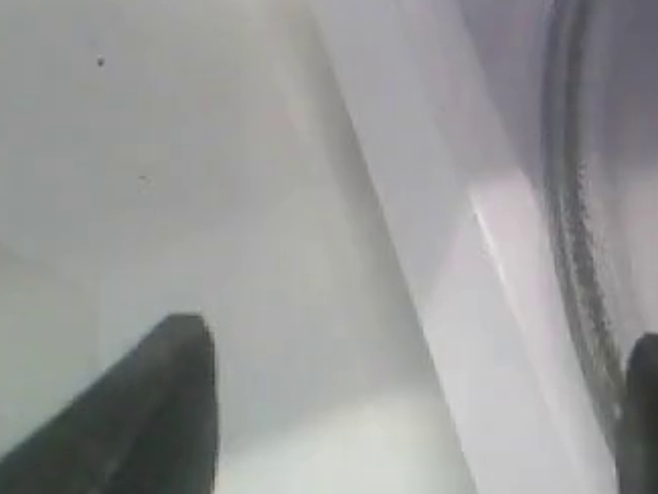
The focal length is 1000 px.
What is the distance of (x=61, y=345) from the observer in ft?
0.606

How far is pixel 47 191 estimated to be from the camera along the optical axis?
19.3cm

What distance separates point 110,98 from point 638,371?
0.429 feet

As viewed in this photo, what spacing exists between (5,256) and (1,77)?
0.120 feet

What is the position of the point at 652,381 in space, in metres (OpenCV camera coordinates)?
(0.034, 0.014, 0.105)

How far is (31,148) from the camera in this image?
195mm

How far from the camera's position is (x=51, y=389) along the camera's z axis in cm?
18.1

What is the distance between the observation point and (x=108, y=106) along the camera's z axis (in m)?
0.204

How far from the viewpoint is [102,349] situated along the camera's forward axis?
7.35 inches

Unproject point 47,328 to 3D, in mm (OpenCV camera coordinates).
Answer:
(-49, 14, 185)

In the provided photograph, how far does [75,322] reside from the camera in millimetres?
187

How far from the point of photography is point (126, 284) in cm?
19.2

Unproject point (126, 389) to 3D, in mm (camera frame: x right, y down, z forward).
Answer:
(-19, 13, 99)

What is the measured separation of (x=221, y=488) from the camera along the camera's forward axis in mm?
185
